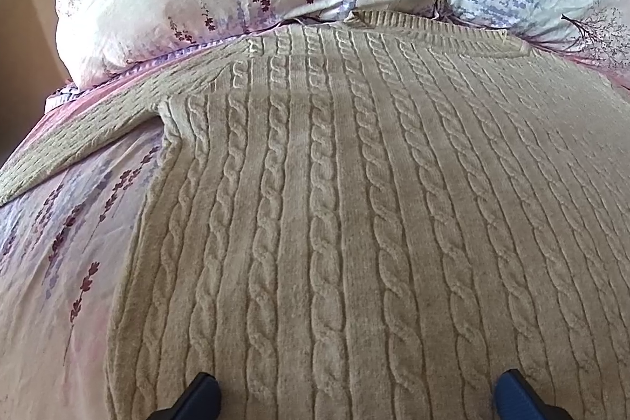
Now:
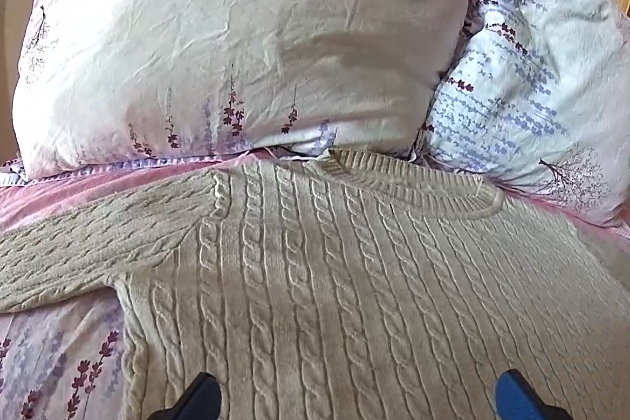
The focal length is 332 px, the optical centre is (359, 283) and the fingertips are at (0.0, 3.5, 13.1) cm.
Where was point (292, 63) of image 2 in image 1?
out of view
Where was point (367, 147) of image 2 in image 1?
[388, 7]
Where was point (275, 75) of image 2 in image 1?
out of view
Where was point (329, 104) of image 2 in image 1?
out of view
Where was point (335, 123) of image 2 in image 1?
out of view
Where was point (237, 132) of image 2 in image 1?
[266, 8]
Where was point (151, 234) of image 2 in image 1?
[192, 77]
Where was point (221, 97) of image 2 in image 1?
out of view
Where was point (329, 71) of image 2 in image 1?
out of view
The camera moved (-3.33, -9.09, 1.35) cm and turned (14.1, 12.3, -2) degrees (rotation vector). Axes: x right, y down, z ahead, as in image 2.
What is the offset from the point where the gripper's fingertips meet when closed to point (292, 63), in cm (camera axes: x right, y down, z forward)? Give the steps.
Same point in image 1: out of view, so can't triangulate
Estimated depth ~ 24.1 cm
Right of the camera ~ -5.9 cm
Down from the camera ~ -19.3 cm
Offset = (right, down, depth) - fingertips = (-5.9, -19.3, 24.1) - (0.0, 3.5, 13.1) = (-5.9, -22.8, 11.0) cm
Between the fingers? no
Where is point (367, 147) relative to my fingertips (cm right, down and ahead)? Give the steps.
Same point in image 1: (388, 7)
Lens distortion: too large to triangulate
Estimated depth ~ 33.1 cm
Right of the camera ~ 0.8 cm
Down from the camera ~ -14.4 cm
Offset = (right, down, depth) - fingertips = (0.8, -14.4, 33.1) - (0.0, 3.5, 13.1) = (0.8, -17.9, 20.0) cm
Between the fingers? no
